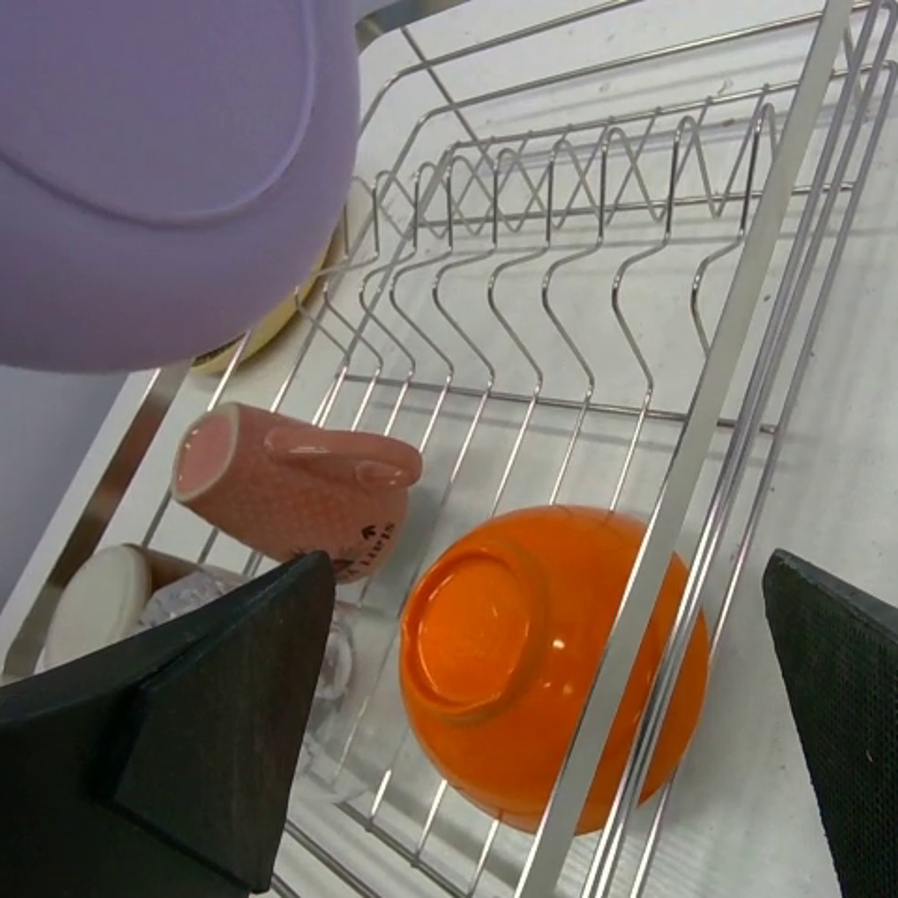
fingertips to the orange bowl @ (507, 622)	8.2 cm
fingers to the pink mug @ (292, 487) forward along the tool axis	10.6 cm
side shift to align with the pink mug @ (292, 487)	left 10.6 cm
